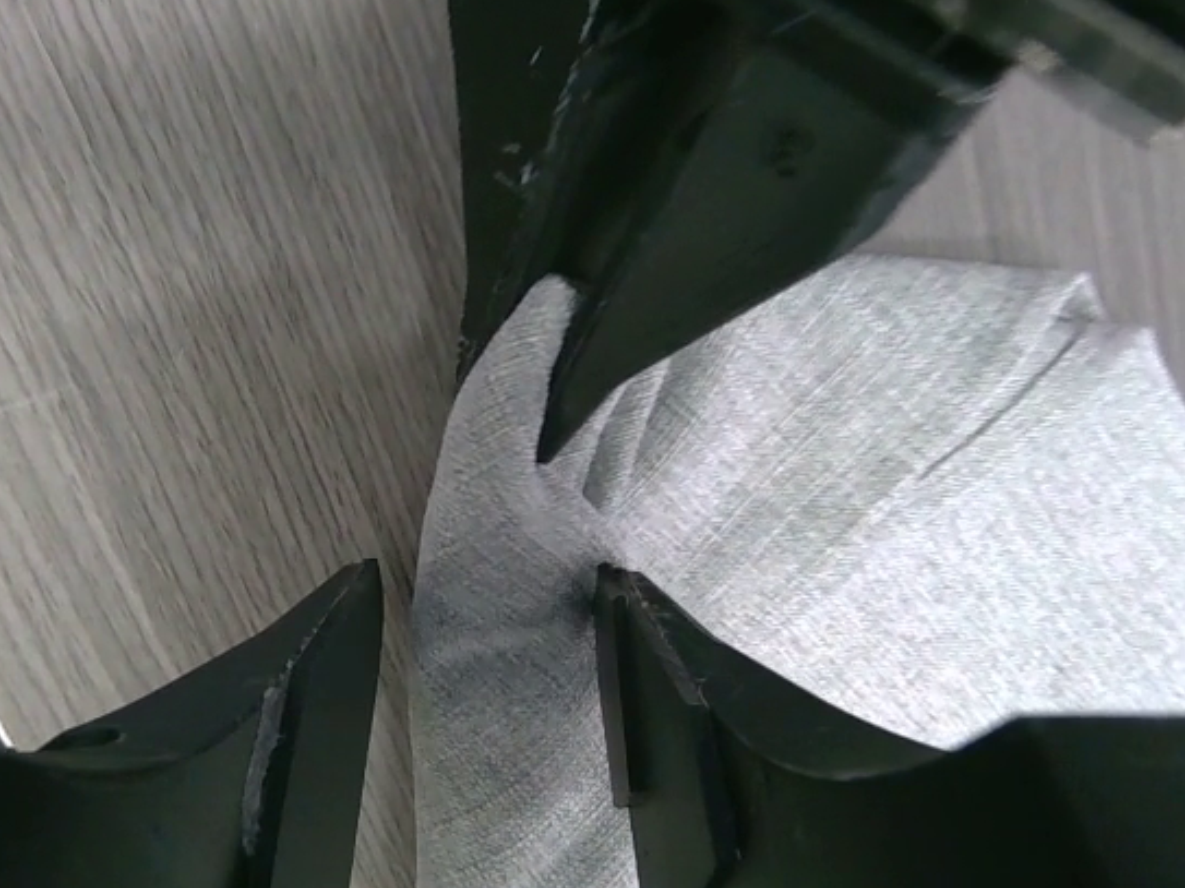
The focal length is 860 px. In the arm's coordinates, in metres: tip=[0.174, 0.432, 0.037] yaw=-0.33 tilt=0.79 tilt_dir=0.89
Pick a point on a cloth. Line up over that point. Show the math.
Cloth: pixel (913, 483)
Going straight down, the gripper lands at: (480, 582)
Offset right in the image ≈ 0.108 m
Offset up in the image ≈ 0.013 m
Image right, in the arm's axes = (cos(yaw), sin(yaw)) = (cos(-0.33), sin(-0.33)) = (0.946, -0.324)
Image up, in the arm's axes = (-sin(yaw), cos(yaw)) = (0.324, 0.946)
Move = offset right * image right + offset up * image up = 0.108 * (0.946, -0.324) + 0.013 * (0.324, 0.946) = (0.106, -0.023) m
New position = tip + move = (0.174, 0.432) + (0.106, -0.023) = (0.280, 0.409) m
Distance to move = sqrt(0.106^2 + (-0.023)^2) = 0.108 m
Lined up to begin with (within 0.02 m)? 0.108 >= 0.02, so no
